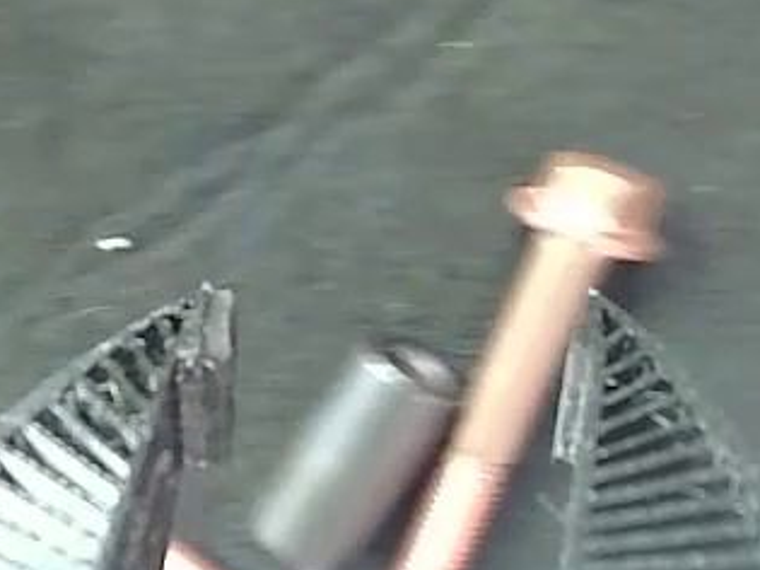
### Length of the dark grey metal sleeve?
4.4cm

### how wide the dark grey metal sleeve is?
2.0cm

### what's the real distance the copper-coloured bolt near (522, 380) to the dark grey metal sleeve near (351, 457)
3.1cm

